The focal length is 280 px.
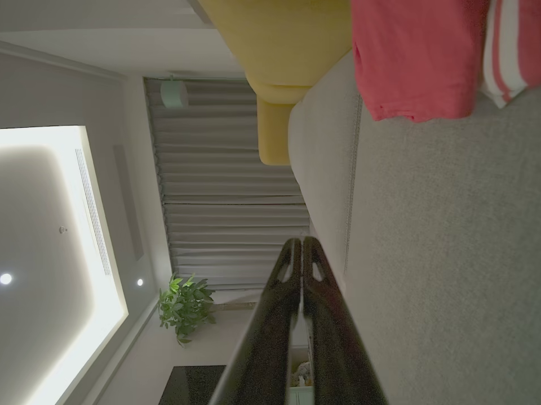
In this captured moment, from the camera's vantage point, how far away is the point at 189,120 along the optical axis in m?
3.711

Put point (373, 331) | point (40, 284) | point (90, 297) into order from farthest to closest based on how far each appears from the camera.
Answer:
point (90, 297) → point (40, 284) → point (373, 331)

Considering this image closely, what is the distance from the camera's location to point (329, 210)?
68.8 cm

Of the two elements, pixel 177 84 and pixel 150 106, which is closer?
pixel 177 84

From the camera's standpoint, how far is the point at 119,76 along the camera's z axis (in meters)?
3.449

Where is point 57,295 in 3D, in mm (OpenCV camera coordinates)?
(-1921, 840, 2596)

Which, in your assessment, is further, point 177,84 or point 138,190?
point 138,190

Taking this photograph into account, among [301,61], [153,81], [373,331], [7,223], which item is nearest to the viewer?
[373,331]

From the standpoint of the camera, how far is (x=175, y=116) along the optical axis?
3.703 m

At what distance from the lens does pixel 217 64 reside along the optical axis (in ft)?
9.009

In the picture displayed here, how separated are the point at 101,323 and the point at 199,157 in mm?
2257

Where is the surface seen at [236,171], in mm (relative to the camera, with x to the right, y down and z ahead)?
(-448, -415, 3856)

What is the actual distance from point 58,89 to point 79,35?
1062mm

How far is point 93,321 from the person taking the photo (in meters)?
3.004

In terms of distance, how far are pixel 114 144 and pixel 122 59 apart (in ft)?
3.922

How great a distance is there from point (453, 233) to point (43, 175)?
3196mm

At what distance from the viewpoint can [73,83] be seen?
9.257 feet

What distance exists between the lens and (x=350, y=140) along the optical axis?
0.563 meters

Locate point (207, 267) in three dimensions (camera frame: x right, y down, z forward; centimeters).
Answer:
(-94.4, 99.2, 426.5)

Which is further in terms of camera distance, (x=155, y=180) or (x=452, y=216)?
(x=155, y=180)

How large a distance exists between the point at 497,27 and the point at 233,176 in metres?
3.819

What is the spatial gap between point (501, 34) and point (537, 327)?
0.419ft

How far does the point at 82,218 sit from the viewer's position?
3019 millimetres
